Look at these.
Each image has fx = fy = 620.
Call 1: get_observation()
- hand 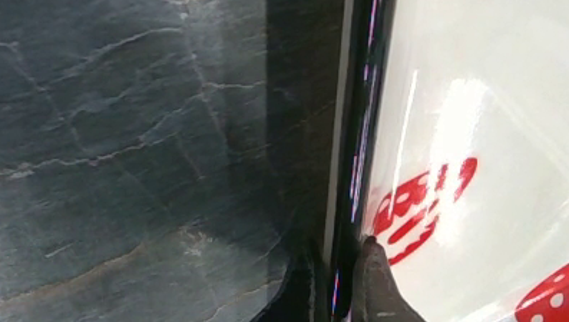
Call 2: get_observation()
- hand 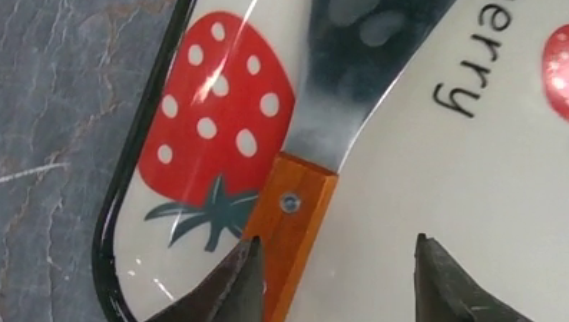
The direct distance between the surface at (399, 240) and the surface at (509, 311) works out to 12.1 cm.
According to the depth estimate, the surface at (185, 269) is 23.7 cm from the camera.
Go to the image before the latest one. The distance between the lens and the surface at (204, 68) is 10.6 cm.
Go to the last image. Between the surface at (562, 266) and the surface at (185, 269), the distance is 13.6 cm.
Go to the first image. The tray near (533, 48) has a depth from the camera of 14.1 cm.
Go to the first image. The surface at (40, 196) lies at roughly 10.8 cm from the camera.
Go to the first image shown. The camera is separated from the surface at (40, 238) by 11.3 cm.
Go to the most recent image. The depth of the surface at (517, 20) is 20.9 cm.
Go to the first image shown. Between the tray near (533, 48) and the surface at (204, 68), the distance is 8.1 cm.
